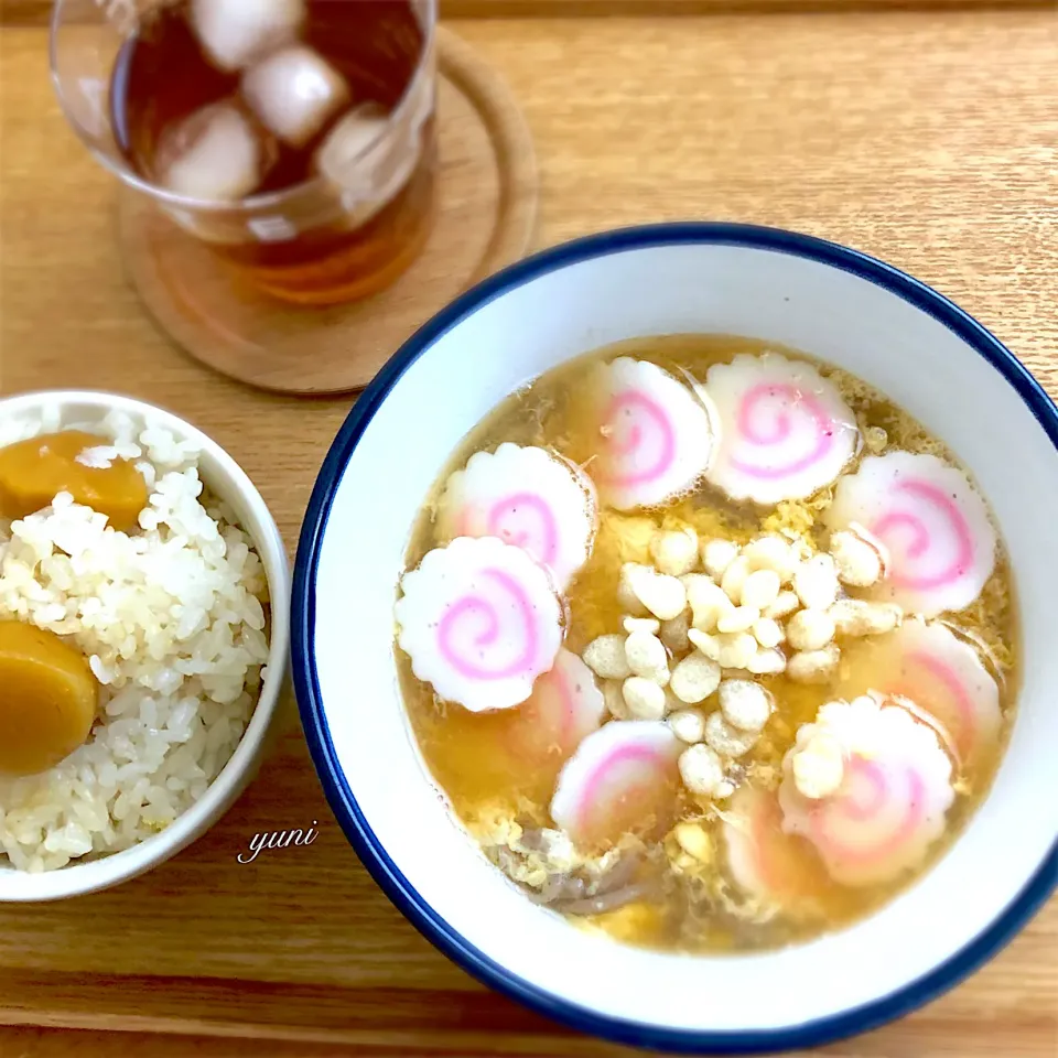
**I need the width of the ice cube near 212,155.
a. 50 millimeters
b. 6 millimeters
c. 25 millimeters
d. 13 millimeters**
c

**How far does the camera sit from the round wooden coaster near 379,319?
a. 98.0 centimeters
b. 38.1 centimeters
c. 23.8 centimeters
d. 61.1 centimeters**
b

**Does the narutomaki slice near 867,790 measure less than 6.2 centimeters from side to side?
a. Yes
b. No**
a

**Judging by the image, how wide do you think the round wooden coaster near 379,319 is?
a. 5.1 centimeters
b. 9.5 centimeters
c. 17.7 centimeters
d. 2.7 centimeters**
b

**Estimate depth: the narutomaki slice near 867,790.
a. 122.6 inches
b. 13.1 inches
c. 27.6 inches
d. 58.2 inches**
b

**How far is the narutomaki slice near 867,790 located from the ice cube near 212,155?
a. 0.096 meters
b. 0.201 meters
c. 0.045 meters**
b

